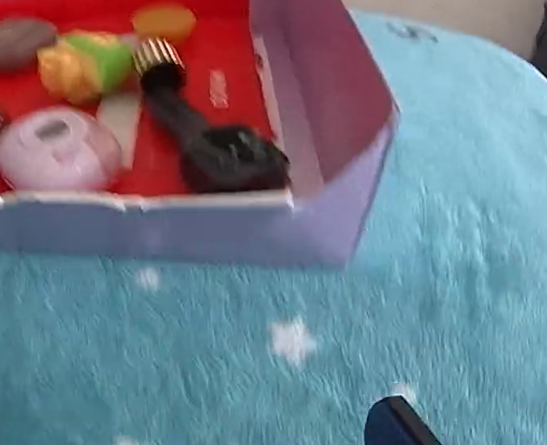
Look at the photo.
Query: Compared with the point at (540, 60), is the starred blanket located at (240, 426) closer to the camera? Yes or no?
Result: yes
Query: How far apart are the point at (540, 60) and the starred blanket located at (240, 426) in real space, point to point?
Result: 1492 mm
Query: Compute the depth of the point at (31, 314) in camera coordinates.
Result: 145 mm
Query: Can you tell how far the point at (55, 219) is from the camera?
Result: 140 mm
Query: how much deeper in the frame is the point at (380, 258) than the point at (344, 203)
Result: 37 mm
Query: the depth at the point at (358, 70)?
Result: 173 mm
